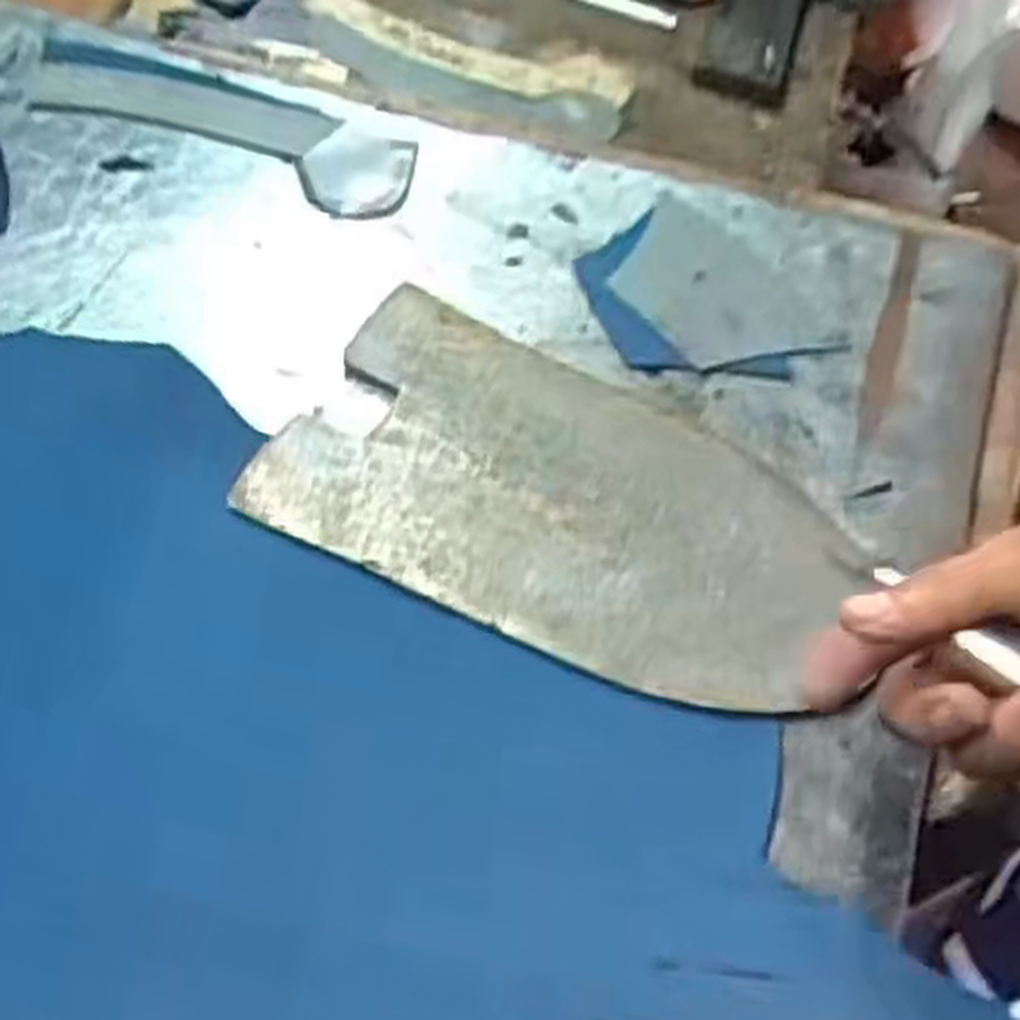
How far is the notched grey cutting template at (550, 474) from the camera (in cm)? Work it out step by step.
Opposite edges: (265, 445), (802, 705)
Real size ≈ 25.8 cm
Size in the image = √((802 − 265)² + (705 − 445)²) = 597 px
Focal length ≈ 1260 px
Depth = focal length × real size / size in the image = 1260 × 25.8 / 597 = 54.5 cm
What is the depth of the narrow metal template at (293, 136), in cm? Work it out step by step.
Opposite edges: (36, 74), (411, 188)
Real size ≈ 21.4 cm
Size in the image = √((411 − 36)² + (188 − 74)²) = 392 px
Depth = focal length × real size / size in the image = 1260 × 21.4 / 392 = 68.8 cm
